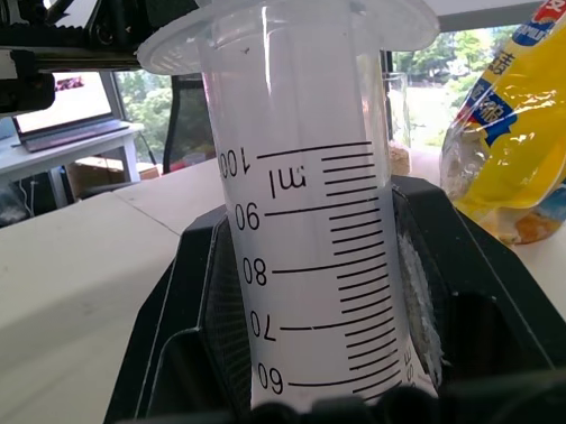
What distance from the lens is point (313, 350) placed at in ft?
0.26

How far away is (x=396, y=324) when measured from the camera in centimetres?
8.4

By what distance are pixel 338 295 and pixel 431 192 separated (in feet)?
0.08

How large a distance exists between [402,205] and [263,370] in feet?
0.13

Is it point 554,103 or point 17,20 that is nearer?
point 17,20

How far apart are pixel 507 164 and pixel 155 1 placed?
9.61 inches

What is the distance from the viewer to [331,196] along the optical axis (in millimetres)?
76

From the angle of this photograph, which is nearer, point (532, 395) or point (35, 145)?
point (532, 395)

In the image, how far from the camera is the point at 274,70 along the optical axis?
7.4cm

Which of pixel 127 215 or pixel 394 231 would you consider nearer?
pixel 394 231

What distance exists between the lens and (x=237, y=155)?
79 mm

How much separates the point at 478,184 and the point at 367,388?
24.3cm

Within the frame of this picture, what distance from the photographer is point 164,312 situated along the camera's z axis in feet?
0.22

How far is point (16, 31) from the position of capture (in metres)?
0.10

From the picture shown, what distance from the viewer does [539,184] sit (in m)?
0.27

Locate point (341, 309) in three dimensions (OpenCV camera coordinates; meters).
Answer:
(0.010, 0.017, 0.079)

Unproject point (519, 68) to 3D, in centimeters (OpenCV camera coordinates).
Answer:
(15.2, -9.2, 28.1)

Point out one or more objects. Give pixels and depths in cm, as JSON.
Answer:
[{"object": "syringe", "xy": [304, 203], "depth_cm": 7.5}]
